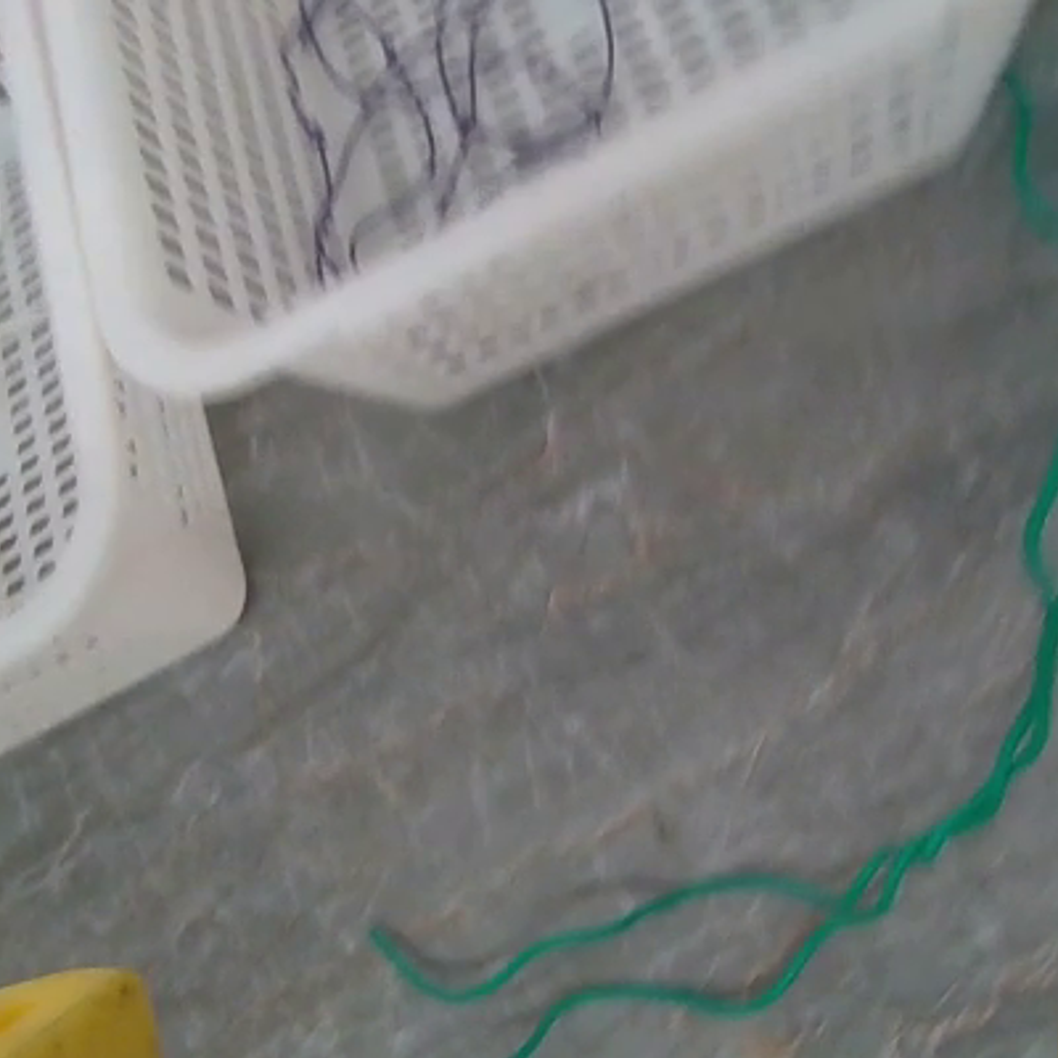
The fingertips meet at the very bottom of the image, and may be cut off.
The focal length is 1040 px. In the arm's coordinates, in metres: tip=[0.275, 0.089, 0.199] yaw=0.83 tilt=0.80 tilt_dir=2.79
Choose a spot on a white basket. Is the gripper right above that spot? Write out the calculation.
White basket: pixel (96, 527)
Going straight down, the gripper lands at: (873, 953)
Gap right in the image ≈ -0.156 m
Gap up in the image ≈ 0.095 m
Image right, in the arm's axes = (cos(yaw), sin(yaw)) = (cos(0.83), sin(0.83)) = (0.675, 0.738)
Image up, in the arm's axes = (-sin(yaw), cos(yaw)) = (-0.738, 0.675)
Move = gap right × image right + gap up × image up = -0.156 × (0.675, 0.738) + 0.095 × (-0.738, 0.675) = (-0.175, -0.051) m
Target = tip + move = (0.275, 0.089) + (-0.175, -0.051) = (0.100, 0.038) m
Distance to move = √((-0.175)² + (-0.051)²) = 0.182 m
Lined up (within 0.02 m)? 0.182 ≥ 0.02, so no
